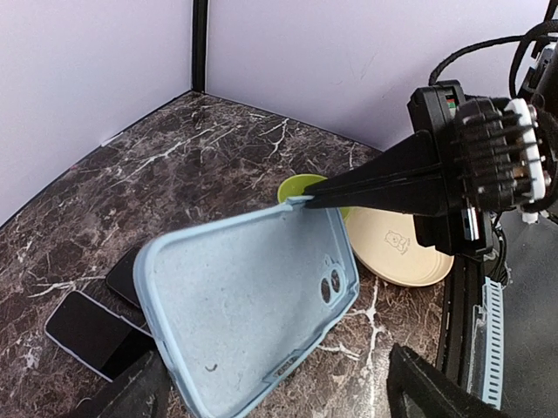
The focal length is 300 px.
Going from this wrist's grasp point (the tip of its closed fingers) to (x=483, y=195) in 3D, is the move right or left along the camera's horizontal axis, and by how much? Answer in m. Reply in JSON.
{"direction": "right", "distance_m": 0.079}

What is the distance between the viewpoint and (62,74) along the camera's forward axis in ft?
1.377

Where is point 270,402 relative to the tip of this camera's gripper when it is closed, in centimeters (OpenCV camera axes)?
(-0.4, 15.6, 18.8)

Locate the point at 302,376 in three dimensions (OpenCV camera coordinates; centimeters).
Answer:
(3.5, 19.0, 30.5)

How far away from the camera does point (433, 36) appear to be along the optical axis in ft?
1.642

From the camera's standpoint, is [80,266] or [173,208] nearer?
[80,266]

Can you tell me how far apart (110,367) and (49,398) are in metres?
0.096

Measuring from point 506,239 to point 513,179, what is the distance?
0.589m

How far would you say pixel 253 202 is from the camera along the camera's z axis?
494 millimetres

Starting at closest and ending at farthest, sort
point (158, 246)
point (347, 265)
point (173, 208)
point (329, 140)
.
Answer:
point (158, 246), point (347, 265), point (173, 208), point (329, 140)

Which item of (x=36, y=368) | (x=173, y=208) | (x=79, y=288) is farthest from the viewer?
(x=173, y=208)

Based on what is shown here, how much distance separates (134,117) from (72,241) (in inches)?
15.26

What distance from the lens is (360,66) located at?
2.049ft

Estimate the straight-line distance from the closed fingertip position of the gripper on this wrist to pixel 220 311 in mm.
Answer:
33

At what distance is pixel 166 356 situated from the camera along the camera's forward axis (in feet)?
0.285

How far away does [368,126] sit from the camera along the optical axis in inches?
28.04

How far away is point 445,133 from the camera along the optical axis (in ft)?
0.448

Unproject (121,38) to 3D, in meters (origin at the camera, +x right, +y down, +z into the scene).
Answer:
(-0.321, -0.366, 0.510)

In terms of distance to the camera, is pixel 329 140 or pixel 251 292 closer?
pixel 251 292

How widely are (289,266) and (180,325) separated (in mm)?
72

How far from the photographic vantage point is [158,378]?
8.3cm

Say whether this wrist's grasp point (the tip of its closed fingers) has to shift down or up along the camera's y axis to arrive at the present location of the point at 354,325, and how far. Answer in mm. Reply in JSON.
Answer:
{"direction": "down", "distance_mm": 94}

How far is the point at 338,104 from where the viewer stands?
712 millimetres

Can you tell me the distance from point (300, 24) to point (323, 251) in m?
0.638

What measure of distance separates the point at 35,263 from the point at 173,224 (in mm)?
234

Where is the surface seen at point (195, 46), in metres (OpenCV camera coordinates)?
(-0.217, -0.465, 0.745)
